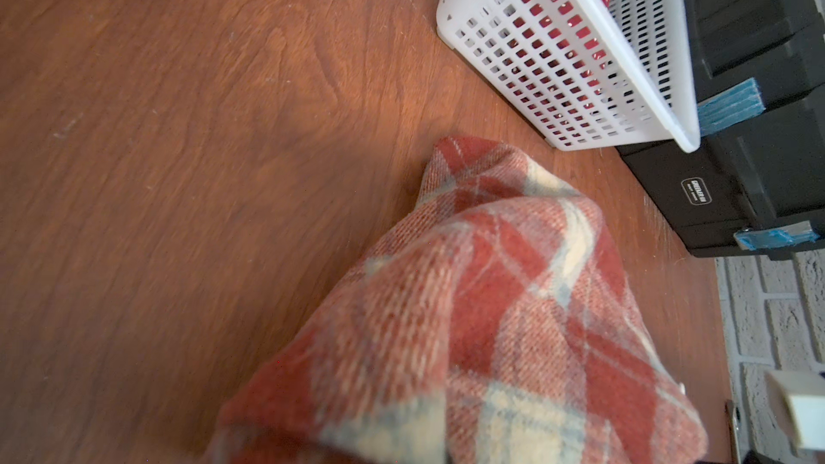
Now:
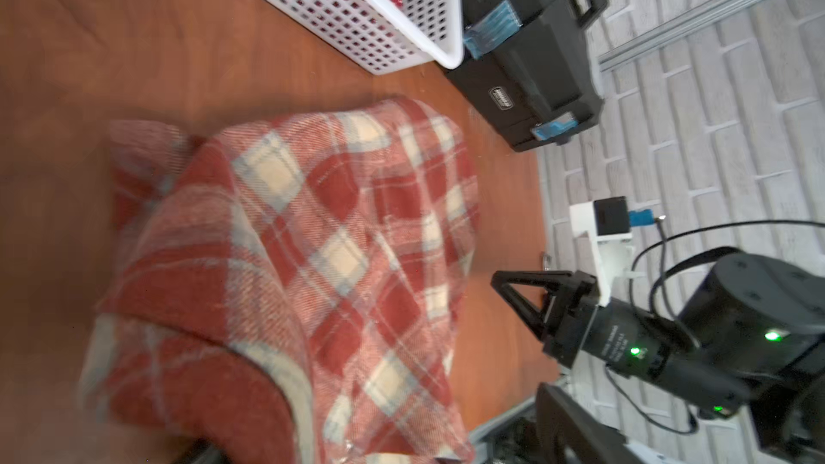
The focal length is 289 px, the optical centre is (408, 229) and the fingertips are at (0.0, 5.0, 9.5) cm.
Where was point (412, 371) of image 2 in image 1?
out of view
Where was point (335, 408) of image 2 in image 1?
out of view
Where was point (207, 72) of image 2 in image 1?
[414, 130]
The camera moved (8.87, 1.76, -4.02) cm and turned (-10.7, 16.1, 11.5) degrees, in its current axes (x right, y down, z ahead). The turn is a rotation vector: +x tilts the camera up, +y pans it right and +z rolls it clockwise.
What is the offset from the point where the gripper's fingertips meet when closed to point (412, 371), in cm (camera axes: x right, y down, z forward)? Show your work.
Match in image 1: out of view, so can't triangulate
Estimated depth ≈ 28.8 cm
Right of the camera ≈ 0.4 cm
Down from the camera ≈ 13.2 cm
Offset = (right, down, depth) − fingertips = (0.4, 13.2, 28.8) − (0.0, 5.0, 9.5) = (0.4, 8.2, 19.3) cm
Would closing now pinch that exact spot? no
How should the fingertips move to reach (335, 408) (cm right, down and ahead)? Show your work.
Match in image 1: out of view, so can't triangulate
Estimated depth ≈ 24.4 cm
Right of the camera ≈ -6.1 cm
Down from the camera ≈ 14.1 cm
Offset = (right, down, depth) − fingertips = (-6.1, 14.1, 24.4) − (0.0, 5.0, 9.5) = (-6.1, 9.1, 14.9) cm
Would closing now pinch that exact spot? no
